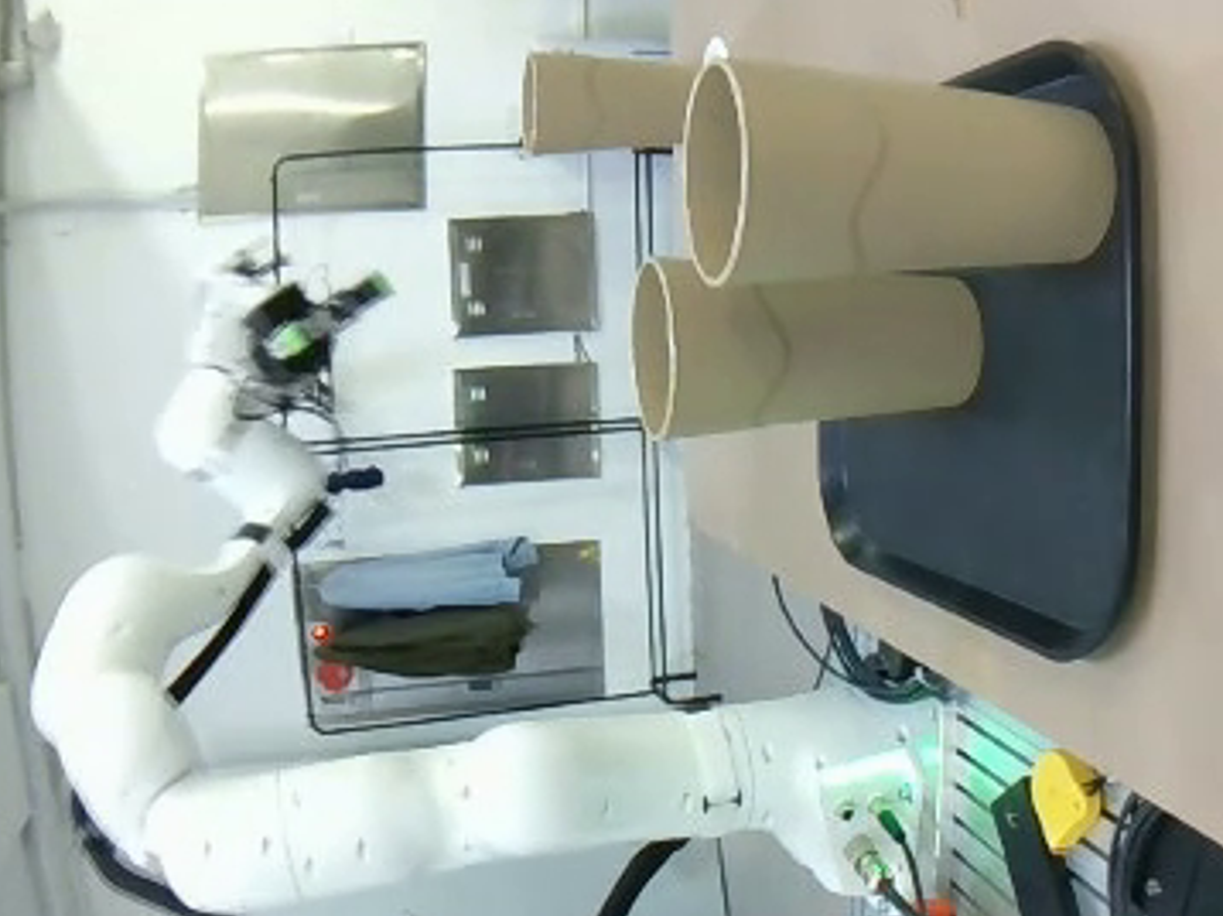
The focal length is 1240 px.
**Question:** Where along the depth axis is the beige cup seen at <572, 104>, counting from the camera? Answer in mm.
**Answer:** 898 mm

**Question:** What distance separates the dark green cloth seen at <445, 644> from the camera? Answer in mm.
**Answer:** 4226 mm

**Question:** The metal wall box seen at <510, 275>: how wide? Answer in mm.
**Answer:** 485 mm

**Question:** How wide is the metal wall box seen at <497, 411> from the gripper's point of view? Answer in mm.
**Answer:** 463 mm

